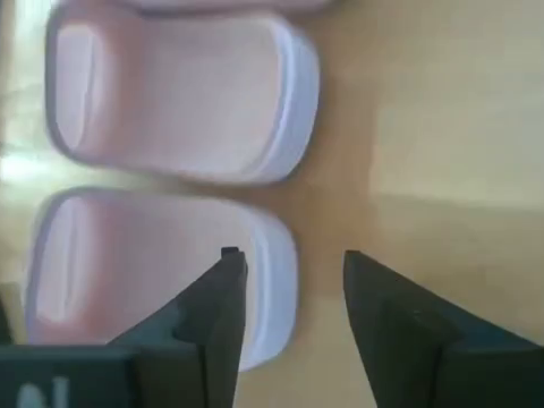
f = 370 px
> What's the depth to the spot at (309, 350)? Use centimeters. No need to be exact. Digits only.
17
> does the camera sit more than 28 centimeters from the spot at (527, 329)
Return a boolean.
False
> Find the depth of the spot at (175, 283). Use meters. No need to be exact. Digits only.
0.19
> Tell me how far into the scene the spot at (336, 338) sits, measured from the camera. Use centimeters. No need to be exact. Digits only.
16
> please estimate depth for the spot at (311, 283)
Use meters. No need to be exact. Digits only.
0.17
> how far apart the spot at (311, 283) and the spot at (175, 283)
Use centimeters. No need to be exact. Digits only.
7
